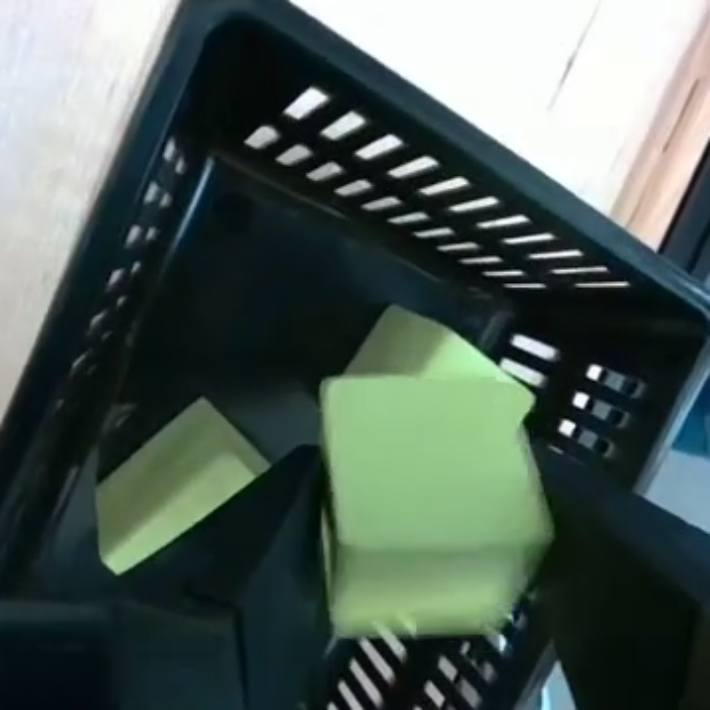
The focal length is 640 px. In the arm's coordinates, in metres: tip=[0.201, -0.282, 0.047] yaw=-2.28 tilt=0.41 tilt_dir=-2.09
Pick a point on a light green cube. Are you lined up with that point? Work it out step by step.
Light green cube: at (431, 498)
Where the gripper would land: (418, 475)
Offset right in the picture ≈ -0.009 m, ignoring height (the point only appears right of the landing spot because of the viewpoint)
Offset up in the picture ≈ 0.007 m, ignoring height (the point only appears below the landing spot because of the viewpoint)
Picture right, in the arm's axes = (cos(yaw), sin(yaw)) = (cos(-2.28), sin(-2.28)) = (-0.651, -0.759)
Picture up, in the arm's axes = (-sin(yaw), cos(yaw)) = (0.759, -0.651)
Move = offset right × picture right + offset up × picture up = -0.009 × (-0.651, -0.759) + 0.007 × (0.759, -0.651) = (0.011, 0.002) m
Target = tip + move = (0.201, -0.282) + (0.011, 0.002) = (0.212, -0.280) m
Length of the move = √(0.011² + 0.002²) = 0.011 m
Lined up (within 0.02 m)? 0.011 < 0.02, so yes
